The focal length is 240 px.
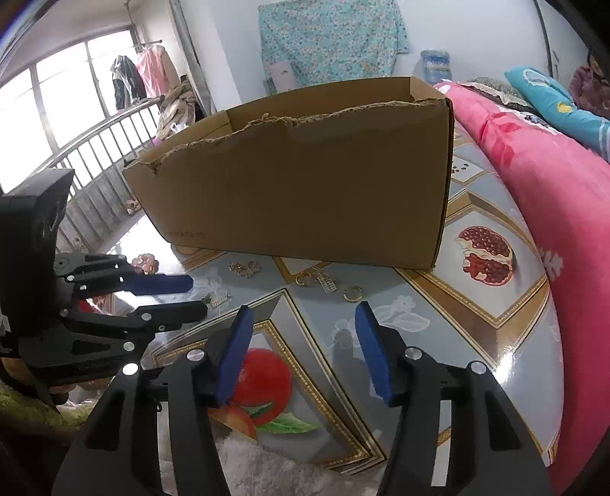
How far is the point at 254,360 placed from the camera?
0.132m

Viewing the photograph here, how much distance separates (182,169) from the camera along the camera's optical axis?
15.5 cm

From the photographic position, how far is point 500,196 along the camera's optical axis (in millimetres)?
176

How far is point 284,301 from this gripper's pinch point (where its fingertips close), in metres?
0.034

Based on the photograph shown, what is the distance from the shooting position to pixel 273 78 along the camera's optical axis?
5.447 feet

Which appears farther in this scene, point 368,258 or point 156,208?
point 156,208

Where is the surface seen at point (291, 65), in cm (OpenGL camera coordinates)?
(-10.0, 170.3, -164.2)

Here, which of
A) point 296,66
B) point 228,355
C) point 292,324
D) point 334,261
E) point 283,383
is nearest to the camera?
point 228,355

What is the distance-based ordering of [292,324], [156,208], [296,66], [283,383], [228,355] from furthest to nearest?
[296,66]
[156,208]
[292,324]
[283,383]
[228,355]

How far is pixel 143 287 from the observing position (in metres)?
0.152

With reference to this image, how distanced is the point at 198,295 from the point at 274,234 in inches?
3.37

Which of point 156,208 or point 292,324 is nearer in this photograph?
point 292,324

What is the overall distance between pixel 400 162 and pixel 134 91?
2447 millimetres

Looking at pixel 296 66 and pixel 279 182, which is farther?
pixel 296 66

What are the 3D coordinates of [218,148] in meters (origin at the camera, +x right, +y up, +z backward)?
(-0.053, 0.065, -0.131)

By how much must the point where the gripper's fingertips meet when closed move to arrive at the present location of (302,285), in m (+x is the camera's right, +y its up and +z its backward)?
(-0.001, 0.013, -0.039)

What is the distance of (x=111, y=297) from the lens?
0.226 m

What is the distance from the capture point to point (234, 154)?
0.131 m

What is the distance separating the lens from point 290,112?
301mm

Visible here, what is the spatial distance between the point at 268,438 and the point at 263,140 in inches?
6.49

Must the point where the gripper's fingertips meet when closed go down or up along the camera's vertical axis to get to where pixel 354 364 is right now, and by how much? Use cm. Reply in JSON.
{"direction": "down", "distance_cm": 2.5}

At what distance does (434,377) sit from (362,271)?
0.107 m

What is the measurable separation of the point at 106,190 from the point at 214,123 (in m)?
2.370

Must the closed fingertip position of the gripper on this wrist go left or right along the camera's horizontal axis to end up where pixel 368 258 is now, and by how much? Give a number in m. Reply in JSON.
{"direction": "right", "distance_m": 0.045}

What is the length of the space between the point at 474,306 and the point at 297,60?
231.6 cm

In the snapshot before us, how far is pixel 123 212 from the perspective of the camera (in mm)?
1924

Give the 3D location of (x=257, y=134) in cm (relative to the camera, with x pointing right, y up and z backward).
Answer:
(-2.4, 6.5, -11.6)
